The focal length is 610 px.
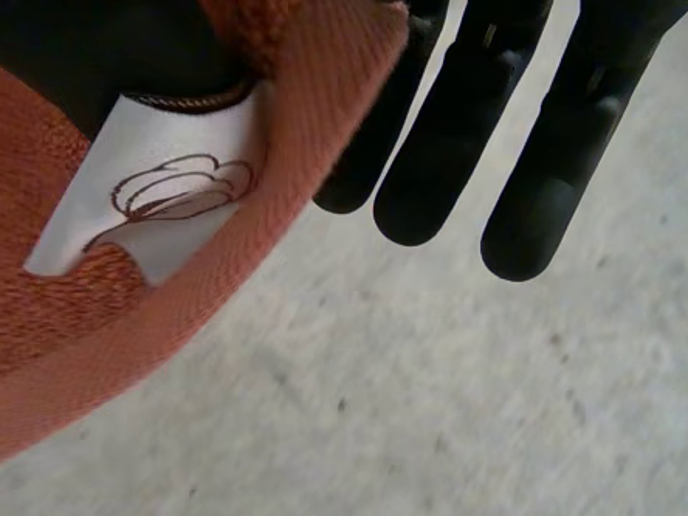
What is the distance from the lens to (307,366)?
574mm

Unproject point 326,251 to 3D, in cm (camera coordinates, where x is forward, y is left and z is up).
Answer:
(61.4, 1.8, 0.6)

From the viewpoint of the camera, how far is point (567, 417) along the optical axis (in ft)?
2.17

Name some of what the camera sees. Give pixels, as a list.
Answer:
- small white label (158, 205)

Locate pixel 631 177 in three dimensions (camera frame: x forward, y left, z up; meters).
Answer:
(0.805, -0.377, 0.106)

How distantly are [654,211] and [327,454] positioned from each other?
54.4 centimetres

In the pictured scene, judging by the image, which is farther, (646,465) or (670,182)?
(670,182)

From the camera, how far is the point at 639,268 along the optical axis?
0.76 meters

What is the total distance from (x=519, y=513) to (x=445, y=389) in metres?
0.14

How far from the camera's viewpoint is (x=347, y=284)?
61.2 centimetres

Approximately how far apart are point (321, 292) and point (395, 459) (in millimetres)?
174

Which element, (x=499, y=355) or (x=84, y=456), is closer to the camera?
(x=84, y=456)

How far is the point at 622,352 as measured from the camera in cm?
71.6

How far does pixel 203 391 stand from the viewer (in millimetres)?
534

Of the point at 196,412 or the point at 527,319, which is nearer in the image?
the point at 196,412

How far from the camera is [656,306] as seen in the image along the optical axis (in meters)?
0.76

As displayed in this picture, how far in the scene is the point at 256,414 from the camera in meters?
0.54

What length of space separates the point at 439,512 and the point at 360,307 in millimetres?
209
